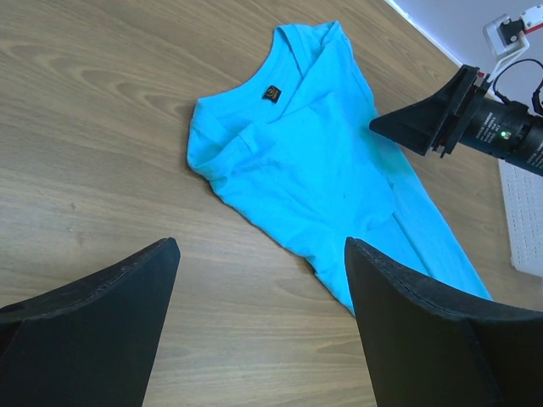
L/R offset from the jaws to the small dark label seen at (272, 93) - right 0.5 centimetres
TCP advance needed to reach the cloth seen at (283, 144) - 19.3 centimetres
the cloth seen at (283, 144) left-right relation to gripper - right
